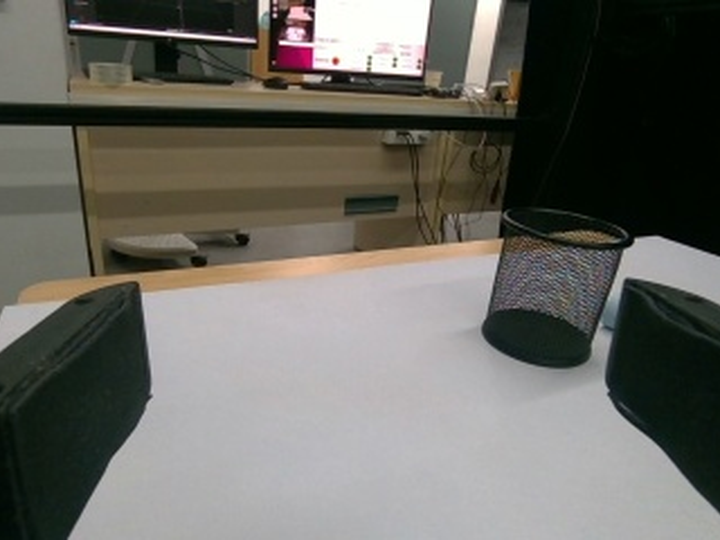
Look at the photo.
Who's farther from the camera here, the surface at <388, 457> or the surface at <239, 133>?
The surface at <239, 133>
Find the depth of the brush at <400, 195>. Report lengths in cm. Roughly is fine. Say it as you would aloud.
Brush not visible
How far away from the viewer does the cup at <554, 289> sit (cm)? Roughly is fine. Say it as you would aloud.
Thirty-five centimetres
